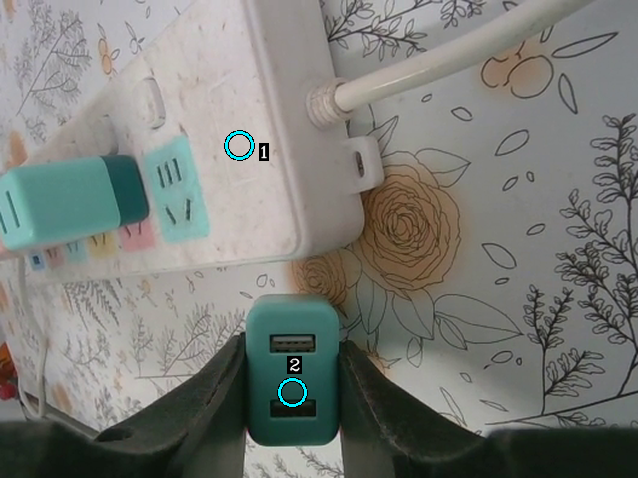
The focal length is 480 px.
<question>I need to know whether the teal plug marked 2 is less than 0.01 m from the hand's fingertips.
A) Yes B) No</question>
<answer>B</answer>
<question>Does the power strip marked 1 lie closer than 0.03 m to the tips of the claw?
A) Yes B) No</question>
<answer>B</answer>
